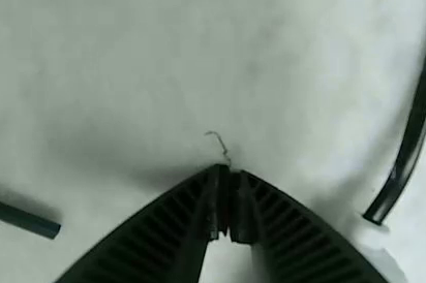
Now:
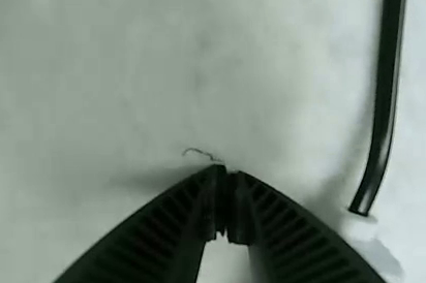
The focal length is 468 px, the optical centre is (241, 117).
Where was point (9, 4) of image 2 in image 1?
out of view
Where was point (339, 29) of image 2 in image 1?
[399, 42]
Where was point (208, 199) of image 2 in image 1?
on the gripper
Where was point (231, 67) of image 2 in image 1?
[286, 62]
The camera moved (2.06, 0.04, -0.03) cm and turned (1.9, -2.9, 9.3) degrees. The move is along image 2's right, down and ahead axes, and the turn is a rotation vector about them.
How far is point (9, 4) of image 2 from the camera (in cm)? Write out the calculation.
Same point in image 1: out of view, so can't triangulate
Depth: about 12.6 cm
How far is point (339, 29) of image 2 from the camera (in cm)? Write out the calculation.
Same point in image 1: (399, 42)
Lens distortion: small
With the camera's turn undone = (399, 42) rotated by (-1.9, 2.9, -9.3) degrees = (412, 30)
Shift in x = 412 - 339 = 73 px
Pixels from centre = 412 - 241 = 171 px
Depth = (focal length * move right - pixels from centre * move ahead) / shift = (468 * 2.06 - 171 * (-0.03)) / 73 = (964.08 - (-5.13)) / 73 = 969.21 / 73 = 13.3 cm
